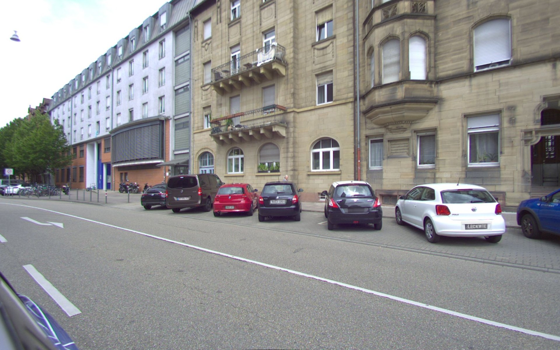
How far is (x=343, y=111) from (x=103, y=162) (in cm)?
3573

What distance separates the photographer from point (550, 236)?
25.3ft

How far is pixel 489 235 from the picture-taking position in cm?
677

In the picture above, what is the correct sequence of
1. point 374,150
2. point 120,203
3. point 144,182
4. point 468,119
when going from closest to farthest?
point 468,119 < point 374,150 < point 120,203 < point 144,182

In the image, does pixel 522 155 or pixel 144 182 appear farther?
pixel 144 182

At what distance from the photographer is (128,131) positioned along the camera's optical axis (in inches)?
1238

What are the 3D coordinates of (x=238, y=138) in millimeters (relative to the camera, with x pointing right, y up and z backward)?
(-2595, 2400, -20064)

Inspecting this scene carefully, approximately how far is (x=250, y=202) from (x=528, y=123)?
1093 cm

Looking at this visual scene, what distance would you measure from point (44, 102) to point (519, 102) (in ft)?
260

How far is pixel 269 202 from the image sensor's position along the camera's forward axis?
10.8 meters

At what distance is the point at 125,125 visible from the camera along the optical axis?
31.0 m

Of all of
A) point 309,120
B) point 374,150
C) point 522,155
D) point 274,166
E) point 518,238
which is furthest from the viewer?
point 274,166

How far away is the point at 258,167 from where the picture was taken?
19.2 metres

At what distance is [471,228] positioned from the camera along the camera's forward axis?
6.76 meters

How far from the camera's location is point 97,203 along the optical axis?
2179 cm

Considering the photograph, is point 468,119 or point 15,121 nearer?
point 468,119

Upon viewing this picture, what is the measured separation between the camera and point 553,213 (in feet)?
22.6

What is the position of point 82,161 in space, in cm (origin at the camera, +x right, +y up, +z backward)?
(-2980, 183, -4497)

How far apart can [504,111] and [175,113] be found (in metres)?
25.0

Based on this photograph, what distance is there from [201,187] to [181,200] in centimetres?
117

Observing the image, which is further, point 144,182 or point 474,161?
point 144,182

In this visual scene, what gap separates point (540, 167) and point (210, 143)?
65.6 feet

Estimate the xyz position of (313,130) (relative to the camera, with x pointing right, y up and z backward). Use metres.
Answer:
(2.17, 2.43, -16.80)
